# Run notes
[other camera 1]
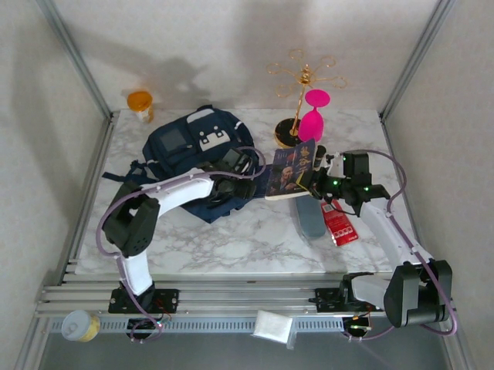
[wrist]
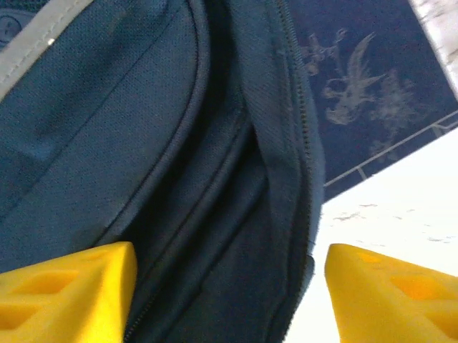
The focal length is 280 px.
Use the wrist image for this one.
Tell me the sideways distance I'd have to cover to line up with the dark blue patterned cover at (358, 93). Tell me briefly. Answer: Estimate: 6.9 cm to the right.
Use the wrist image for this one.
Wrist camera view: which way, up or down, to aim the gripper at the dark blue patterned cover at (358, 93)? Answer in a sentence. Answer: Go up to aim at the dark blue patterned cover at (358, 93).
